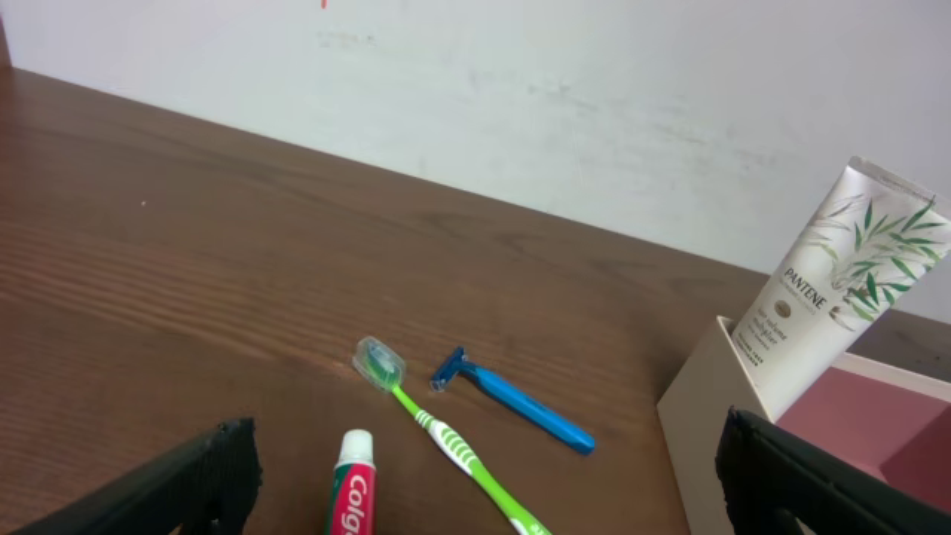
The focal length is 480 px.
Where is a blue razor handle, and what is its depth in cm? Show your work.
Position in the image: (510, 396)
Edges: (465, 367), (591, 448)
Size in pixels = sqrt((591 - 465)**2 + (448 - 367)**2) = 150 px
True size ~ 9.8 cm
Depth = focal length * true size / size in pixels = 480 * 9.8 / 150 = 31.4 cm
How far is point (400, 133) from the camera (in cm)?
58.5
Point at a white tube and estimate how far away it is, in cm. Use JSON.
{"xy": [872, 240], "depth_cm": 23.9}
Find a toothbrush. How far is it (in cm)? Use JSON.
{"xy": [378, 363], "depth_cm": 31.5}
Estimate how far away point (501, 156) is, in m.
0.594
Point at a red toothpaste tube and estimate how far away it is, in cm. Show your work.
Position in the image: (354, 470)
Edges: (335, 480), (373, 485)
Size in pixels = sqrt((373 - 335)**2 + (485 - 480)**2) = 38 px
True size ~ 1.9 cm
Depth = focal length * true size / size in pixels = 480 * 1.9 / 38 = 24.0 cm
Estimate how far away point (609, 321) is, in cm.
45.7
